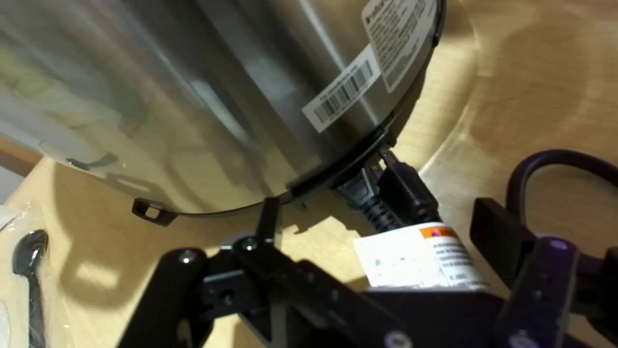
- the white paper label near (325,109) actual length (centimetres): 4.0
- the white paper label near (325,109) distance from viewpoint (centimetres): 15.5
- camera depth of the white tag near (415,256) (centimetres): 14.5
